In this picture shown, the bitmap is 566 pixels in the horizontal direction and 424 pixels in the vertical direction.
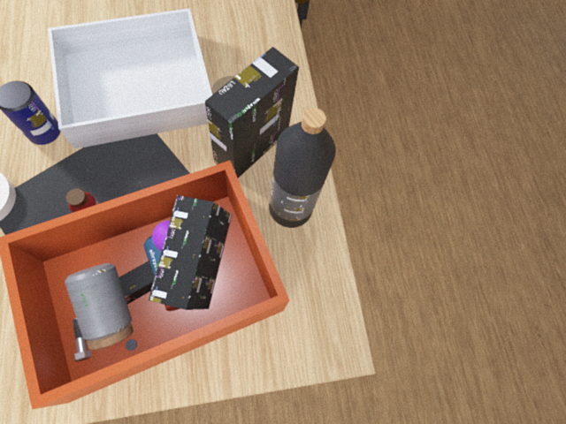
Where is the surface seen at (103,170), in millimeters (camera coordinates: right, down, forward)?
(-355, -83, 817)

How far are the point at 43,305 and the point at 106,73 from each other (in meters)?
0.505

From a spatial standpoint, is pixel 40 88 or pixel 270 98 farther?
pixel 40 88

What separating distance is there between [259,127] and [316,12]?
5.625 ft

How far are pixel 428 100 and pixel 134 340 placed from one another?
5.956 ft

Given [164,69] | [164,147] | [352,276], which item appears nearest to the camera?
[352,276]

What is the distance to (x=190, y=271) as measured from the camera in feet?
1.921

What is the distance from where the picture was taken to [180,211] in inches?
23.94

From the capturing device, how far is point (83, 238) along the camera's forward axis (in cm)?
72.0

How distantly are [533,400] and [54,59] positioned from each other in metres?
1.883

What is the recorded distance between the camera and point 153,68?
911mm

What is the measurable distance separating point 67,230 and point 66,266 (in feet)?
0.331

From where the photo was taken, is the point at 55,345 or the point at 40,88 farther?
the point at 40,88

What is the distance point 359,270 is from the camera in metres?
1.686

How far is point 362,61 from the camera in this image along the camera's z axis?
208.4 centimetres

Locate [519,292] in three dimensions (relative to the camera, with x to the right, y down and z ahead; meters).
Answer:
(0.981, 0.336, 1.707)

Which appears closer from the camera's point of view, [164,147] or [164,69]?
[164,147]

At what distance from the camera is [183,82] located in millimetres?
904

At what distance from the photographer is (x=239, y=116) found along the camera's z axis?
64.6 cm

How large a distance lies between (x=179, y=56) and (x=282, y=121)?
314mm

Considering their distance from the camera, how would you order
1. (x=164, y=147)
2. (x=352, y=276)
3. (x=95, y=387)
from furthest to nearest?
(x=164, y=147), (x=352, y=276), (x=95, y=387)

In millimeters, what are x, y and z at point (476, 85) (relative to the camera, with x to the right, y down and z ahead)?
(980, -644, 2088)

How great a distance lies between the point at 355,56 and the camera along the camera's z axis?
209.1cm
